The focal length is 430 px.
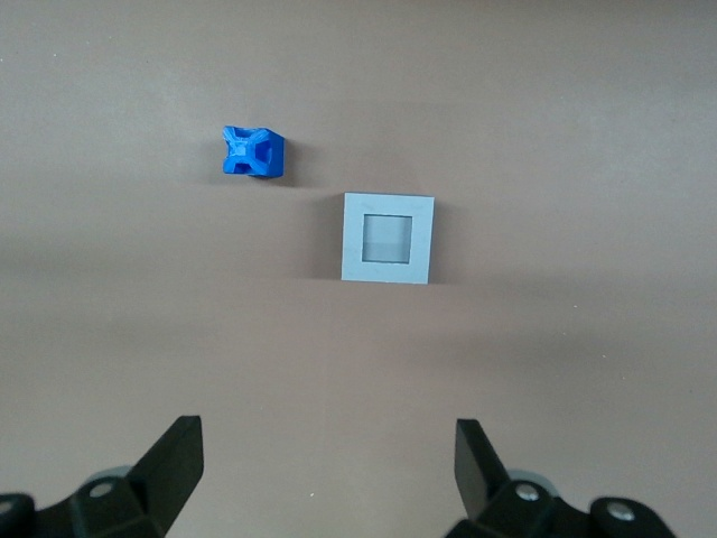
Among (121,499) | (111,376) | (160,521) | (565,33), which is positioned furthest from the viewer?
(111,376)

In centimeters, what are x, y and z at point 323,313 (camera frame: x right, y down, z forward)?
(-5.0, 5.4, 53.4)

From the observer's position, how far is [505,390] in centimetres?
55.0

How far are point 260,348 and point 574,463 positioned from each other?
0.438 meters

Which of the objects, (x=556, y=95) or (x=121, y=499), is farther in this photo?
(x=556, y=95)

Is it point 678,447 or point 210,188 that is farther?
point 678,447

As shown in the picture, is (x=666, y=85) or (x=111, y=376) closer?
(x=666, y=85)

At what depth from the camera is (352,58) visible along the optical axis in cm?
48.0

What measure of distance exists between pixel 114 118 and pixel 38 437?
42.3 centimetres

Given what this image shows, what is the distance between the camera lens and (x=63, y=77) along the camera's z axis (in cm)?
48.0

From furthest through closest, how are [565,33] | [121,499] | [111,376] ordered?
[111,376], [565,33], [121,499]

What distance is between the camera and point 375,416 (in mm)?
556

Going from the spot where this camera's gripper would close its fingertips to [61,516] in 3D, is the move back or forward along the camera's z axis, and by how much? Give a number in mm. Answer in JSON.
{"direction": "back", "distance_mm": 63}

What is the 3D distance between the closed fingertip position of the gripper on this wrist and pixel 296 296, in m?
0.383

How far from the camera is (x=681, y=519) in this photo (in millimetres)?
578

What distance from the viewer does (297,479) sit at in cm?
57.0

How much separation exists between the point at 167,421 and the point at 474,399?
1.305 feet

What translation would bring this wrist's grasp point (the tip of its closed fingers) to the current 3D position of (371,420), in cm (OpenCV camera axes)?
(2.0, 14.2, 40.2)

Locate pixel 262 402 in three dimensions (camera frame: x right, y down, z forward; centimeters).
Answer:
(-12.9, 17.1, 55.3)

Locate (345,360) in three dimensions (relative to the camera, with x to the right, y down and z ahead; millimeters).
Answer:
(-23, 114, 544)

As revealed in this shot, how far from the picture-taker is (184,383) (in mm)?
548

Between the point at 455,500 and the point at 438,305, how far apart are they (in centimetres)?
26.9

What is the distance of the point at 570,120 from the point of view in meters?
0.493

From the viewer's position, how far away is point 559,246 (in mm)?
520

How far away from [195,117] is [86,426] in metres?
0.420

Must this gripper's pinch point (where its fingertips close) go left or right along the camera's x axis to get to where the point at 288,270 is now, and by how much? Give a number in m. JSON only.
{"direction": "left", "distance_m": 0.081}

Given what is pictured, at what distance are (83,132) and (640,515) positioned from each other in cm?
59.2
